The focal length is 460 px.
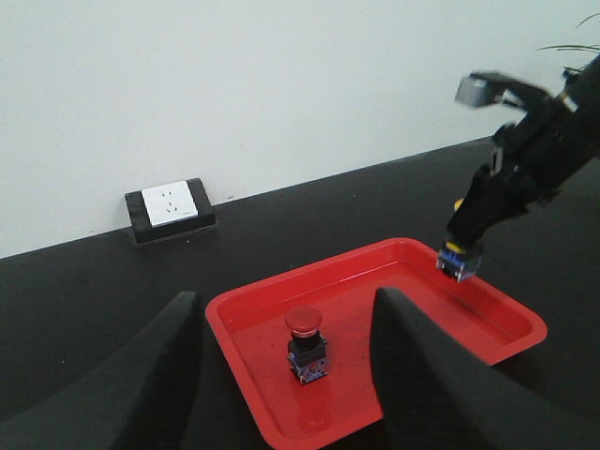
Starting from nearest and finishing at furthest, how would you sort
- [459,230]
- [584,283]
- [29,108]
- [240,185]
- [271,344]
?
[459,230]
[271,344]
[584,283]
[29,108]
[240,185]

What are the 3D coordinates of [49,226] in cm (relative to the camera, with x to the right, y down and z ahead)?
(-44.5, 3.9, 85.5)

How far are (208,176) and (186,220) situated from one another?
0.13 metres

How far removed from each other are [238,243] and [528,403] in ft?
2.46

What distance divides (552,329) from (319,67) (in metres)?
0.65

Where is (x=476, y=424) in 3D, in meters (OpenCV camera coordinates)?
(0.025, 0.030, 0.065)

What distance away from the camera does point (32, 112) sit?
30.71 inches

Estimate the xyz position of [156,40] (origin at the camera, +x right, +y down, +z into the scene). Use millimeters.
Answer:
(-239, -288, 817)

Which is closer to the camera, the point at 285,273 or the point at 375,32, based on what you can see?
the point at 285,273

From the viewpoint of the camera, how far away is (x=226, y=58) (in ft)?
2.88

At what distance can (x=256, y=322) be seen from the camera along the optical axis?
59.9 centimetres

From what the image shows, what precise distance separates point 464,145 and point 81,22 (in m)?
0.89

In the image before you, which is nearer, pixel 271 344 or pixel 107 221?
pixel 271 344

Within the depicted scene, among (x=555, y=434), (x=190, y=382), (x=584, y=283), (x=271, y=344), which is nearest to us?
(x=555, y=434)

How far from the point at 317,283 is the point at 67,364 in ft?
1.08

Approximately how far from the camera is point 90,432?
0.200 ft

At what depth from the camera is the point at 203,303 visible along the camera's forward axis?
65.5 centimetres

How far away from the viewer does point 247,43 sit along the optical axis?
34.77 inches

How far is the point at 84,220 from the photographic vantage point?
2.880 feet

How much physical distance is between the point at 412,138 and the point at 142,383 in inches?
43.98

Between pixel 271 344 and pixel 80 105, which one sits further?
pixel 80 105

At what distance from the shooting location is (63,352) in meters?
0.59

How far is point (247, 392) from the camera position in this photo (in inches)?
17.78
